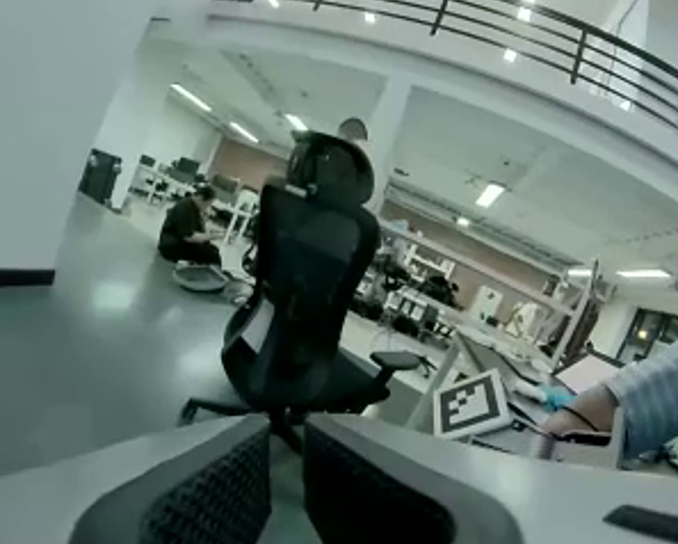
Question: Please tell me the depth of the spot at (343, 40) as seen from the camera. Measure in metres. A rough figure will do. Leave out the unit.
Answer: 3.0

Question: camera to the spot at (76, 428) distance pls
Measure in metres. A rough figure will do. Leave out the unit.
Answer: 0.9

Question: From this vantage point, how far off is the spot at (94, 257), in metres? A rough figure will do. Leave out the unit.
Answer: 2.3

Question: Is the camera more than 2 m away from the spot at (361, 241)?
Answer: no

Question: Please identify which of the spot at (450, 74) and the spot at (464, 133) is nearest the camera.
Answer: spot at (450, 74)

